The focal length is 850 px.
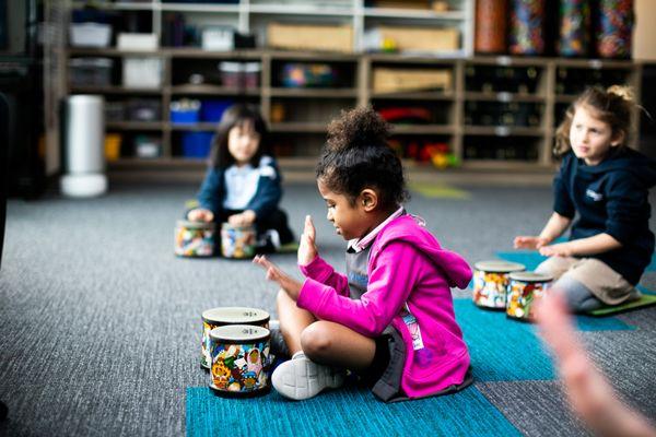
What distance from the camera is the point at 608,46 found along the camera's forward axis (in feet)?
21.0

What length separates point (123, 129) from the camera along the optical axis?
20.8 feet

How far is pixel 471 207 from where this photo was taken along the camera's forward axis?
5.07 m

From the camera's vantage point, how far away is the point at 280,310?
206cm

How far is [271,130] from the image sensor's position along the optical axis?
6383 mm

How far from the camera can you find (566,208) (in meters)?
2.78

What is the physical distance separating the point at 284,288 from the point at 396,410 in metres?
0.35

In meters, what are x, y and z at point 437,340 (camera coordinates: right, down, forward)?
(0.24, 0.26, 1.83)

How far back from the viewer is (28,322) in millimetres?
2336

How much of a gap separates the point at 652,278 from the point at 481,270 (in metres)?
0.88

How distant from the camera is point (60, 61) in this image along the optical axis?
5926mm

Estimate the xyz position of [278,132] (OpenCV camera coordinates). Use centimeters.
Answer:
(-39, -67, 662)

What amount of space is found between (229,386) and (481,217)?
3026 mm

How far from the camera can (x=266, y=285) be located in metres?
2.89

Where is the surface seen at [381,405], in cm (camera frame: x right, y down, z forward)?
(11, 39, 176)

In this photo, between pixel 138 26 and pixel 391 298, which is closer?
pixel 391 298

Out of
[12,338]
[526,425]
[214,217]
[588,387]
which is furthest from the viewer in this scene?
[214,217]

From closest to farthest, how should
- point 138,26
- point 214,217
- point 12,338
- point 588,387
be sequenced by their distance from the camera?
point 588,387, point 12,338, point 214,217, point 138,26

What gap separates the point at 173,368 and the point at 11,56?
10.9 ft

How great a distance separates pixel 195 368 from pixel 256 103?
4612mm

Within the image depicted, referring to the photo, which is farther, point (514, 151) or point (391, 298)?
point (514, 151)

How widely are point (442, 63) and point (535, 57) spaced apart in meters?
0.69

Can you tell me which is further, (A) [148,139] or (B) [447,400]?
(A) [148,139]
